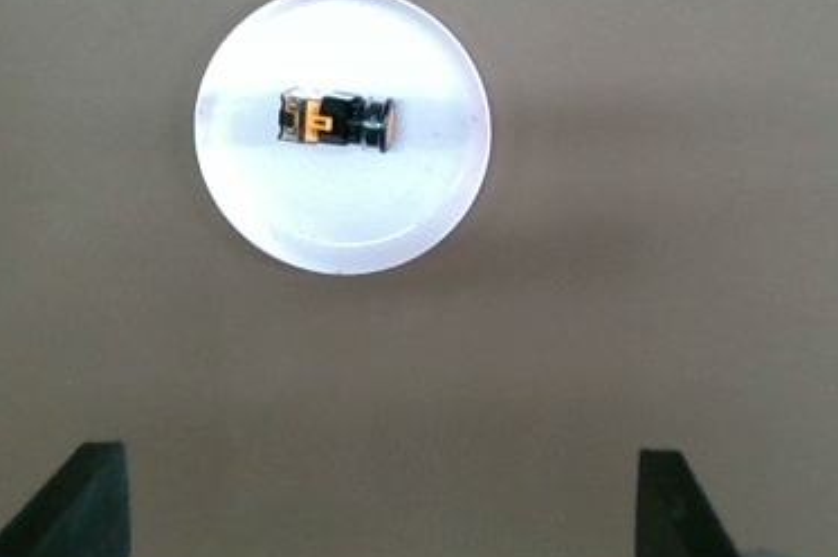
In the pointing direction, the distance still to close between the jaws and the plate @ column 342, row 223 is 41.0cm.
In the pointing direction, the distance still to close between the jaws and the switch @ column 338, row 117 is 36.7cm.
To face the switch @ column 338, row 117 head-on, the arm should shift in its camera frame up.
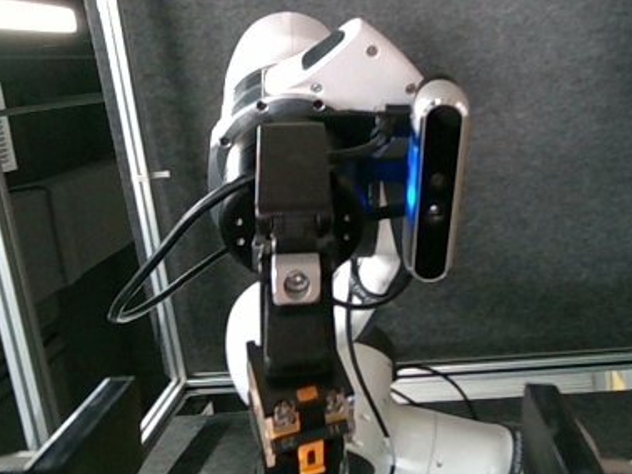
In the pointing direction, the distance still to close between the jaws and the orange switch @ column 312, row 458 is 8.3cm.
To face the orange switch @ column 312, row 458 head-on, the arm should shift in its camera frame down.
